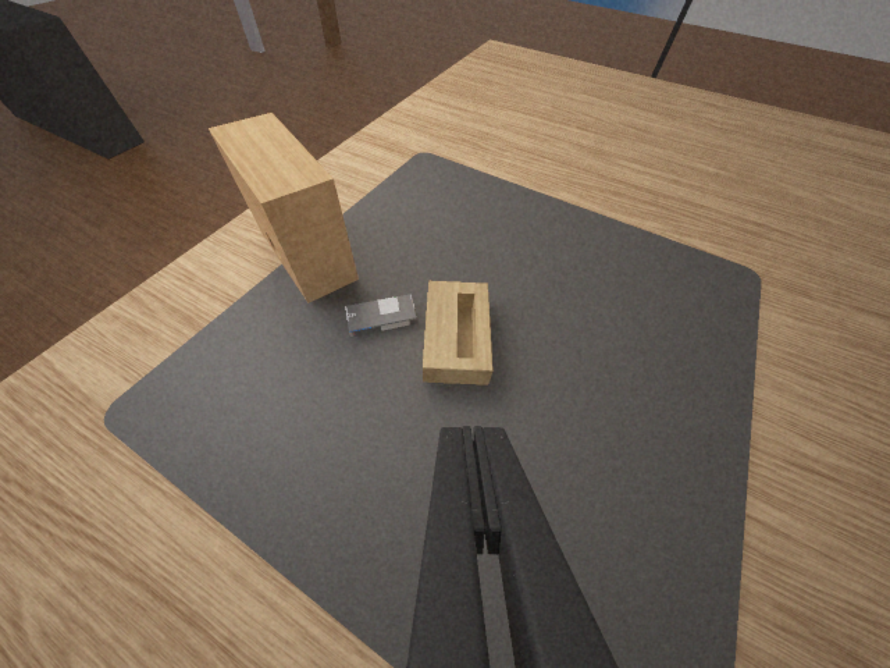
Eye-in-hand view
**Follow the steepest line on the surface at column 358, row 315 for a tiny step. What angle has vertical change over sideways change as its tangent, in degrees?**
0 deg

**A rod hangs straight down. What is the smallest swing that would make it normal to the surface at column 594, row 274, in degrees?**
0 deg

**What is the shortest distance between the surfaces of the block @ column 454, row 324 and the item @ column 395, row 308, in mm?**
7 mm

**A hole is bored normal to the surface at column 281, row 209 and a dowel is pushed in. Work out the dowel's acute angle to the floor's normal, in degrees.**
90 deg

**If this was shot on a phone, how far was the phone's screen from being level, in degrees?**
34 deg

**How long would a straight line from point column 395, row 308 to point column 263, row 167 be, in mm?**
121 mm

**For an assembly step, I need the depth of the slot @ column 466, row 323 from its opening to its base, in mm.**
18 mm

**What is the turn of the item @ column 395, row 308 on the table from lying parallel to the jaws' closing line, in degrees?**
16 deg

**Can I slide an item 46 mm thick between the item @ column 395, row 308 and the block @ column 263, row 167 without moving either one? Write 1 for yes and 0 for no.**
0

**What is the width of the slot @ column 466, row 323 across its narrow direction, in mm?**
13 mm

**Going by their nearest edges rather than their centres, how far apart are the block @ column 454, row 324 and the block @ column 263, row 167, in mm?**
61 mm

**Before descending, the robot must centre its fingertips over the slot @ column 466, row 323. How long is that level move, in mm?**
104 mm

